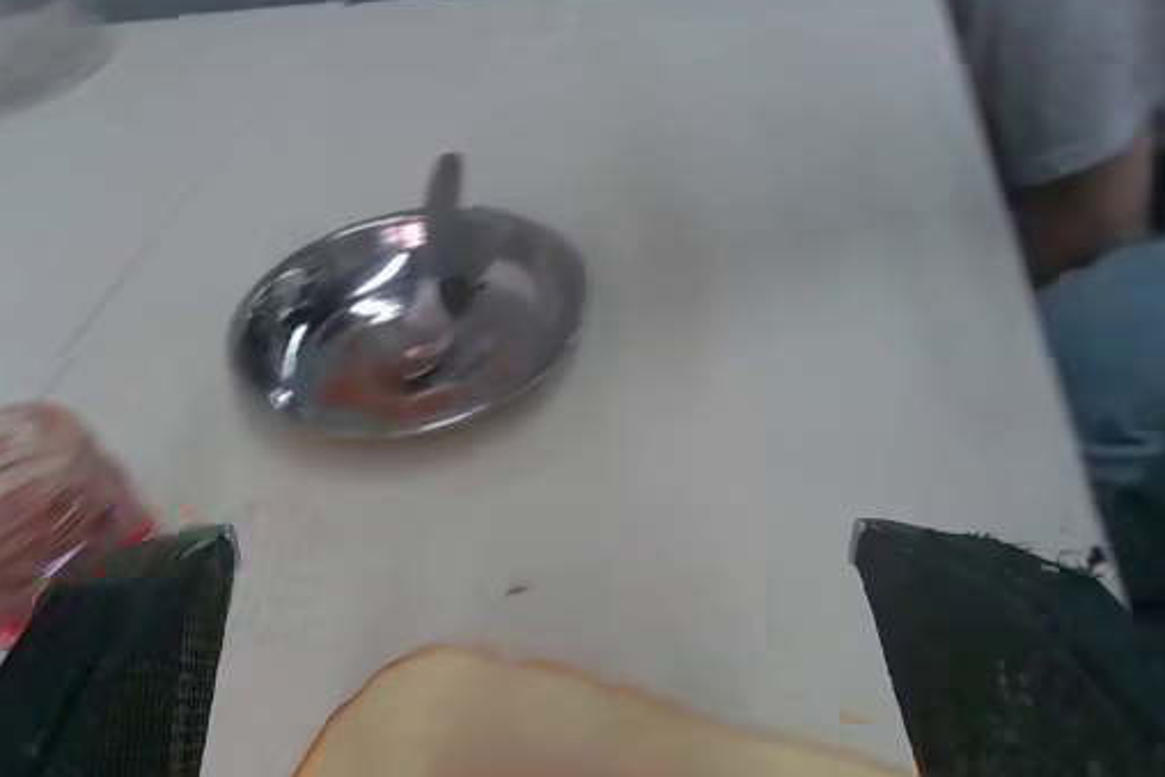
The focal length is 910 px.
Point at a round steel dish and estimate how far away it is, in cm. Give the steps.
Pixel: (363, 342)
Opposite edges: (230, 353), (583, 294)
Apparent size = sqrt((583 - 230)^2 + (353 - 294)^2) = 358 px
Physical size ≈ 14.1 cm
Distance = focal length * physical size / apparent size = 910 * 14.1 / 358 = 35.8 cm
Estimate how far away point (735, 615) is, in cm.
27.1
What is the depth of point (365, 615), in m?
0.29
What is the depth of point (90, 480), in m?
0.25
